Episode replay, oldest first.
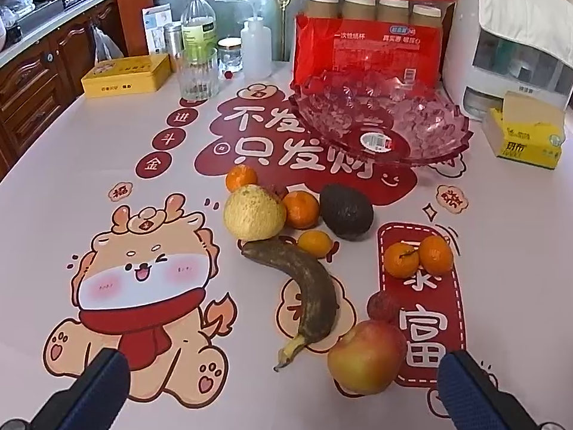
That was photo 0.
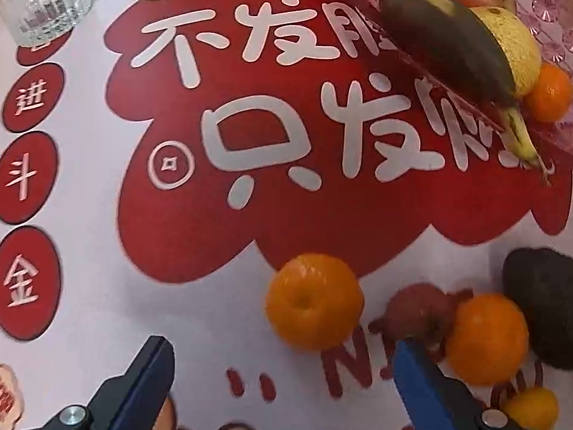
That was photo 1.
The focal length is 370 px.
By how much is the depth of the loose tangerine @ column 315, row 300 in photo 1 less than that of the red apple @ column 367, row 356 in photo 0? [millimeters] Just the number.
139
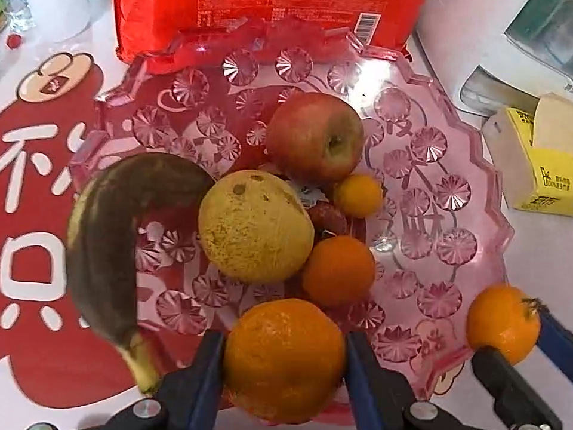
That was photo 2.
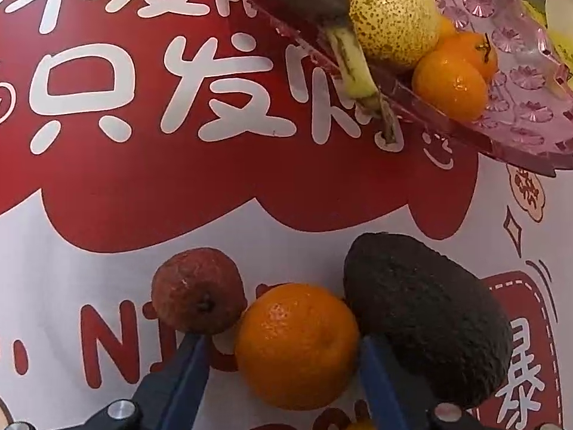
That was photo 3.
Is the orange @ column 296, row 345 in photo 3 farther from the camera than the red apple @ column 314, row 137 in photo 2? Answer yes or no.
No
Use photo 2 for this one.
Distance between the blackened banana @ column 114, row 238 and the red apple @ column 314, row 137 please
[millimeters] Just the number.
138
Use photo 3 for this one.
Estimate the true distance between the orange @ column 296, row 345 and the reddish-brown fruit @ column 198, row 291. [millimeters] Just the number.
35
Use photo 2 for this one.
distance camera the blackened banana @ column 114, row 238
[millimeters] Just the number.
139
